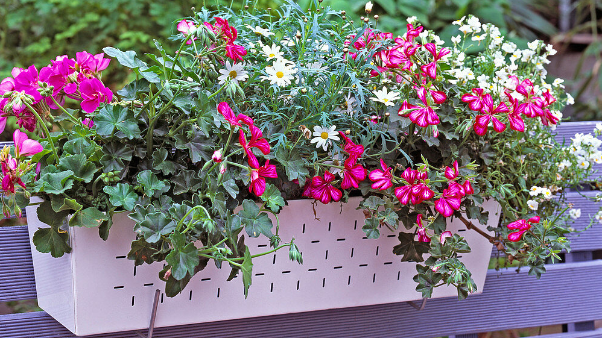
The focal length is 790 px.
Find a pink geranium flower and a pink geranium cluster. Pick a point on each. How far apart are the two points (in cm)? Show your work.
Pink geranium flower: pixel (260, 175), depth ~ 93.4 cm
Pink geranium cluster: pixel (52, 89), depth ~ 93.6 cm
Offset across the image ~ 26.9 cm
Depth offset = 93.6 - 93.4 = 0.2 cm
Straight-line distance = sqrt(offset across the image**2 + depth offset**2) = sqrt(26.9**2 + 0.2**2) = 26.9 cm
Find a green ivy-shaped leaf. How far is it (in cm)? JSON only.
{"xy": [116, 122], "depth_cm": 93.0}
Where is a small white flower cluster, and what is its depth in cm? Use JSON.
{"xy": [500, 61], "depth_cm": 110.2}
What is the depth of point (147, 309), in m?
0.990
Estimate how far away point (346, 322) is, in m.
1.212
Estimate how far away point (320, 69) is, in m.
0.981
